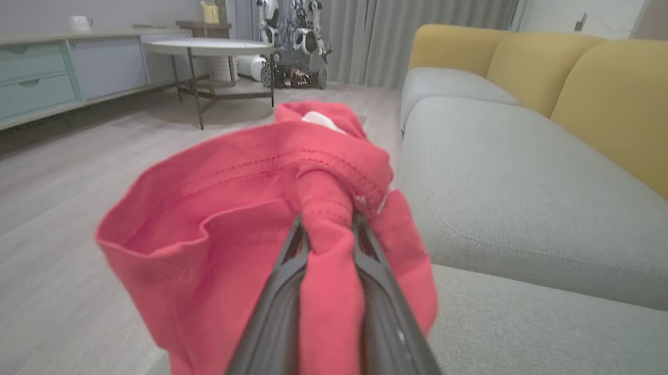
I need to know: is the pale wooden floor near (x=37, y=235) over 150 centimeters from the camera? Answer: no
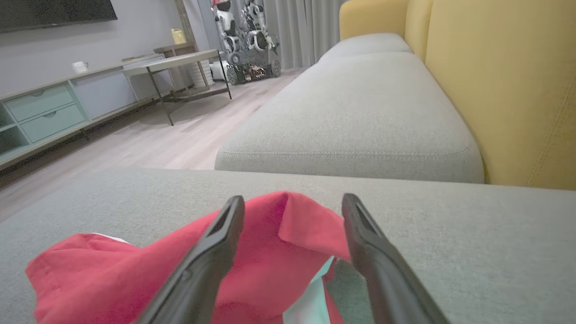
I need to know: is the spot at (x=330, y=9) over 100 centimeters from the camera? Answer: yes
